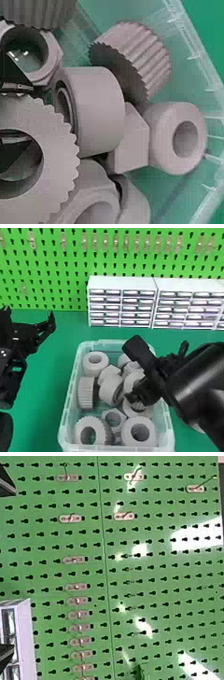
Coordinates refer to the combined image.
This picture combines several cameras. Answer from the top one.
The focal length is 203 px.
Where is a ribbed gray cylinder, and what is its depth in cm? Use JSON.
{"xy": [148, 56], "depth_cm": 22.5}
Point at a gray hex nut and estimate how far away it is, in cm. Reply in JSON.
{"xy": [54, 56], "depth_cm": 22.6}
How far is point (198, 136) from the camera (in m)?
0.28
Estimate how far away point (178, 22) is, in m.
0.21
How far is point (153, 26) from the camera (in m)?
0.23
